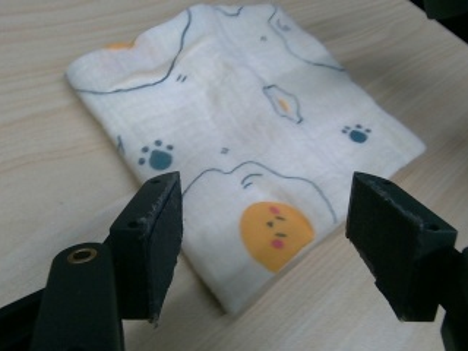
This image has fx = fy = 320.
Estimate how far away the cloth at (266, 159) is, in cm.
16.6
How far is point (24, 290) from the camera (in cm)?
11.1
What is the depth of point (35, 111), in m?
0.151
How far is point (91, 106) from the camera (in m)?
0.152
